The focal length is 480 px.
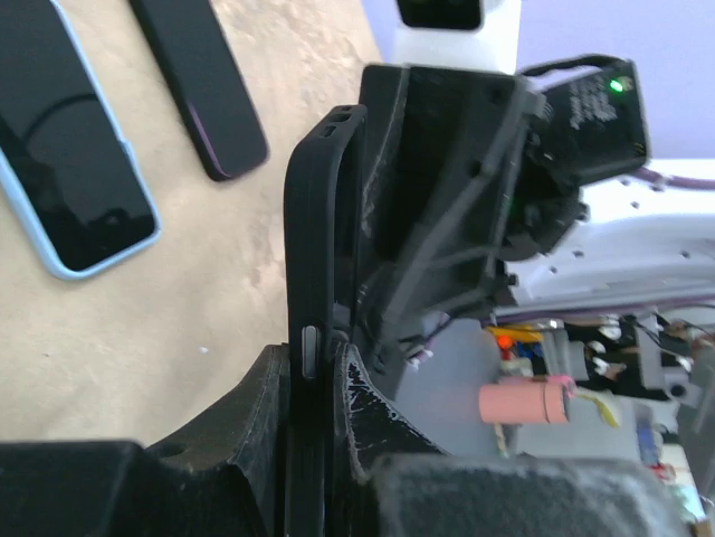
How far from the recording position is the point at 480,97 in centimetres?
20.7

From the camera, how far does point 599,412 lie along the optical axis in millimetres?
2477

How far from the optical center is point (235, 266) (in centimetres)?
37.1

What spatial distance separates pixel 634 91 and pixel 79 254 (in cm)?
30.6

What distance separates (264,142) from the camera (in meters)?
0.405

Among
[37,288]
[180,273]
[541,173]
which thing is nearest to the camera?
[37,288]

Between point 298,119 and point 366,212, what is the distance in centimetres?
30.9

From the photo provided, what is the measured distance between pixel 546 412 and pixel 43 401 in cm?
72.3

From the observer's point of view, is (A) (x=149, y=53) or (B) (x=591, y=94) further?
(A) (x=149, y=53)

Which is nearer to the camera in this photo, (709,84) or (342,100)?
(342,100)

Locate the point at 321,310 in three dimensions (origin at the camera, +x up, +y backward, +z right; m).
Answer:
(-0.010, -0.111, -0.009)

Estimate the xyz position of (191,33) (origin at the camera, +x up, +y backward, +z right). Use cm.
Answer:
(17.3, -34.8, -12.3)

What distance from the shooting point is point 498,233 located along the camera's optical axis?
0.752ft

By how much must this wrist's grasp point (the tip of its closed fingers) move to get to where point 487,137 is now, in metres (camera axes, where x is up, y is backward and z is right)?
(0.081, -0.056, 0.068)

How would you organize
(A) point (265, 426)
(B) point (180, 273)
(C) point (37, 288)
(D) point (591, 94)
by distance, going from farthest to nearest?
1. (B) point (180, 273)
2. (D) point (591, 94)
3. (C) point (37, 288)
4. (A) point (265, 426)

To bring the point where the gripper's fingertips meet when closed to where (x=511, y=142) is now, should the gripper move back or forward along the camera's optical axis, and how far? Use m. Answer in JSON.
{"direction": "forward", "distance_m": 0.064}

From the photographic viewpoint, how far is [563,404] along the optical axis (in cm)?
75.8

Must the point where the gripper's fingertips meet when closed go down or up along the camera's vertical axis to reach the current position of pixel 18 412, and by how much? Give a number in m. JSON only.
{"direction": "down", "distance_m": 0.043}

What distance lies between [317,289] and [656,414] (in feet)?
10.767

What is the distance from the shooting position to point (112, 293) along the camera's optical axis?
276 mm

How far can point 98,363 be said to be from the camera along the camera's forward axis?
262 mm

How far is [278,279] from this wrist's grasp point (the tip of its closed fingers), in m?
0.275

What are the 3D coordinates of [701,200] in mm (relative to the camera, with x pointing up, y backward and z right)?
(50, -362, 253)

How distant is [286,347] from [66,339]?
17.7cm

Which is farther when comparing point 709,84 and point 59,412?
point 709,84

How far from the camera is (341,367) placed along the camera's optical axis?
117 mm

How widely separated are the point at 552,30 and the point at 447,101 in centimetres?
52.4
